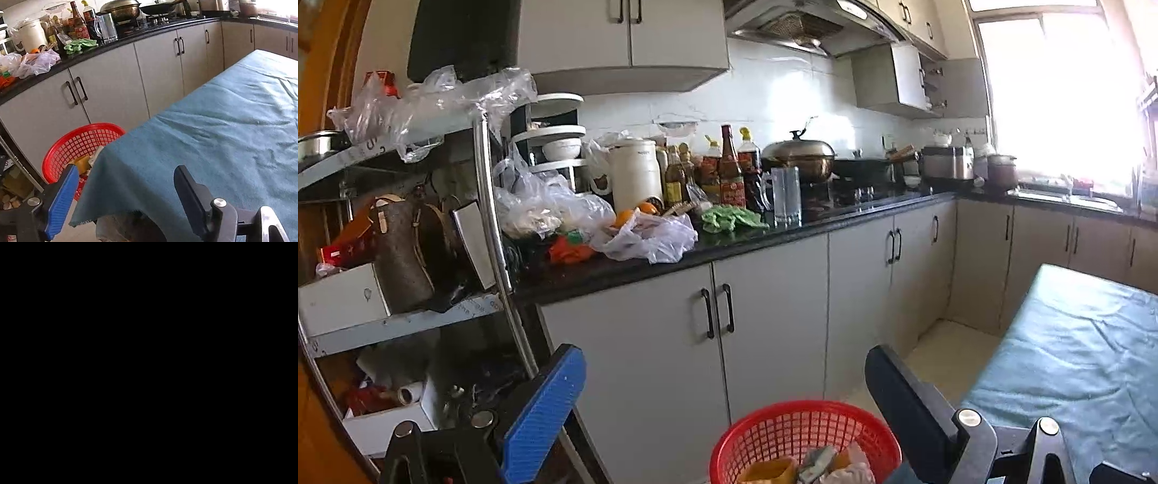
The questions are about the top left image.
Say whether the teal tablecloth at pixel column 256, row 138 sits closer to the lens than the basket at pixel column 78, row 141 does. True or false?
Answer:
true
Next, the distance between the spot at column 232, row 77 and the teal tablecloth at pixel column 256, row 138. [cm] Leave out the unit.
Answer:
21.8
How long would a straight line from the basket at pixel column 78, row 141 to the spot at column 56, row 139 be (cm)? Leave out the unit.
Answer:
43.3
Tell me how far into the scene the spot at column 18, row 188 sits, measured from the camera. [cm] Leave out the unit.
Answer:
79.8
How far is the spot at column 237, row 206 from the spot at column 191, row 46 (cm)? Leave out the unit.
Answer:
129.5
